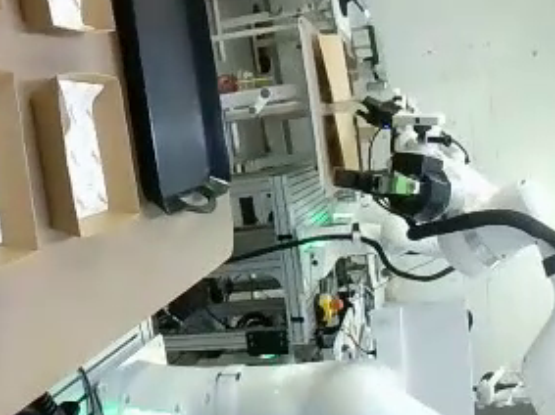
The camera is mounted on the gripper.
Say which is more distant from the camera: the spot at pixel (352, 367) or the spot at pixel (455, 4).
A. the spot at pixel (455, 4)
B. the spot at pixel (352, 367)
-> A
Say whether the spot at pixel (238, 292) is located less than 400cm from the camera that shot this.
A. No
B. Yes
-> B
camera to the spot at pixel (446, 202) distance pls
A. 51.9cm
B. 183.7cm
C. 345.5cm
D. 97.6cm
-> D
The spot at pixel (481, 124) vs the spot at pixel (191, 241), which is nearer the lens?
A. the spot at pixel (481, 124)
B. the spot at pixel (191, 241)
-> B
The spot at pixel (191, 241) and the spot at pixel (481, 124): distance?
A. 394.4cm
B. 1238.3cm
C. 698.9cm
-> A
